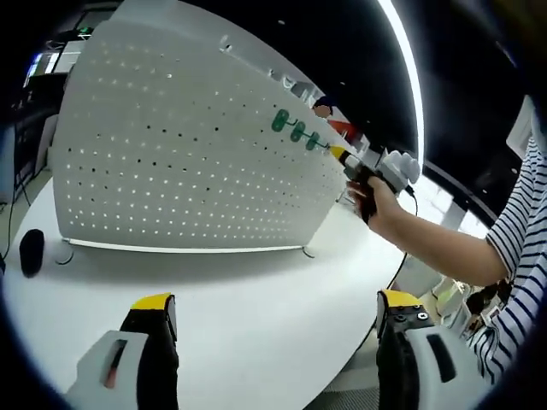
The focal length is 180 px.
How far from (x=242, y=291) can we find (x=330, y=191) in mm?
376

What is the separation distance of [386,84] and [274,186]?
3.23 m

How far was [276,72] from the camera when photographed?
208.6cm

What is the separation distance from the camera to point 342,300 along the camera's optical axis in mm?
450

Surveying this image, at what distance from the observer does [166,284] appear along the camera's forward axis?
25.5 centimetres

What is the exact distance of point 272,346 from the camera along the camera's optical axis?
0.808 ft

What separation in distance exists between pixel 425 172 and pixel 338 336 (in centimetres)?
581.0

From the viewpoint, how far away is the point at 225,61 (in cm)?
18.8

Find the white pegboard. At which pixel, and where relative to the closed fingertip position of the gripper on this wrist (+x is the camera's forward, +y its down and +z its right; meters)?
(188, 162), offset (0.130, -0.125, -0.133)

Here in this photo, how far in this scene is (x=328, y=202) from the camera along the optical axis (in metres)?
0.56

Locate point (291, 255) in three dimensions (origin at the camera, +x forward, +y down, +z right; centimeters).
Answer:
(54.8, 14.0, 5.0)

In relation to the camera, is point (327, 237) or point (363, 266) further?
point (327, 237)

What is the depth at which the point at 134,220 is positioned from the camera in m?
0.24

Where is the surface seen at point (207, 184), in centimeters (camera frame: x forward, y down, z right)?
(29.6, -4.6, -11.7)

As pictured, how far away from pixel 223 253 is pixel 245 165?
0.22m

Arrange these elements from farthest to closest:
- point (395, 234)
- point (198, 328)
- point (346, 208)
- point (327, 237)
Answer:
1. point (346, 208)
2. point (327, 237)
3. point (395, 234)
4. point (198, 328)

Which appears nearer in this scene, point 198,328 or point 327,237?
point 198,328

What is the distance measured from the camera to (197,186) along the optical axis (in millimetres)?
288
